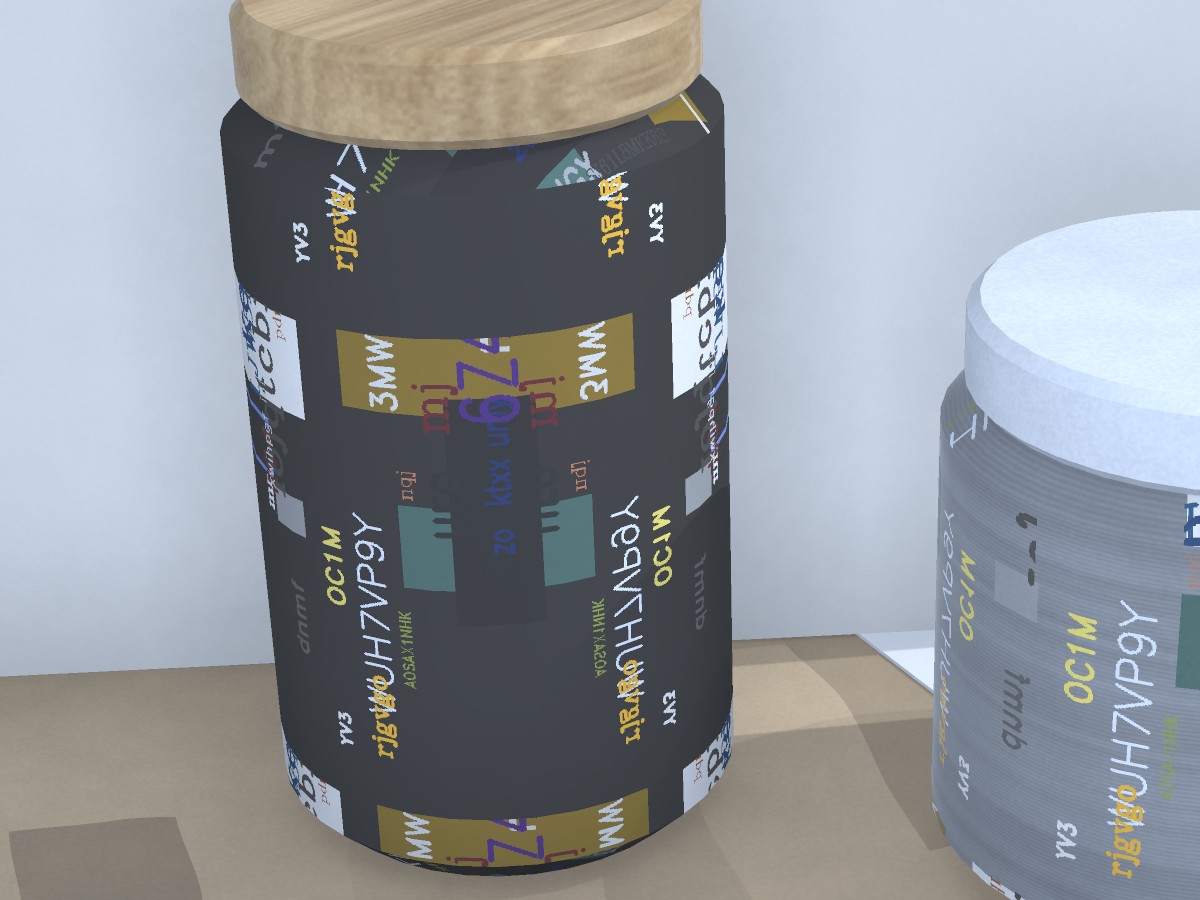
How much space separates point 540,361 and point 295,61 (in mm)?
55

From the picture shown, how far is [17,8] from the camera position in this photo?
42.1 centimetres

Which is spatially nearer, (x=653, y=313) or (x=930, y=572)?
(x=653, y=313)

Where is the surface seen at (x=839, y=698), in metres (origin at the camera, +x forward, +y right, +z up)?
(0.458, 0.044, -0.045)

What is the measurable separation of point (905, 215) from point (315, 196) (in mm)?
125

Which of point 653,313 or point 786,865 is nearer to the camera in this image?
point 653,313

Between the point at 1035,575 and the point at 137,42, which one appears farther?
the point at 137,42

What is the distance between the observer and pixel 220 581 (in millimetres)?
468

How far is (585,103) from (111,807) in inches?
6.21

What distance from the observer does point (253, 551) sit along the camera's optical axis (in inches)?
18.34

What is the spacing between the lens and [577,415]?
1.223 ft

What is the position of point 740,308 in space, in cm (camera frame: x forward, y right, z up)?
(44.9, 2.5, 2.5)

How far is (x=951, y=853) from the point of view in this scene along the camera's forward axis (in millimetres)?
413

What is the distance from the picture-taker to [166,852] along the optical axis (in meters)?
0.421

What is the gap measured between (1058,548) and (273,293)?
0.121 metres

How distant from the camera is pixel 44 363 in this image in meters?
0.448

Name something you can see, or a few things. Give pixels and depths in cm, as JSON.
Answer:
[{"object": "jar", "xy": [488, 416], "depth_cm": 37.0}]

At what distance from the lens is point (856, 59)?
1.412 feet
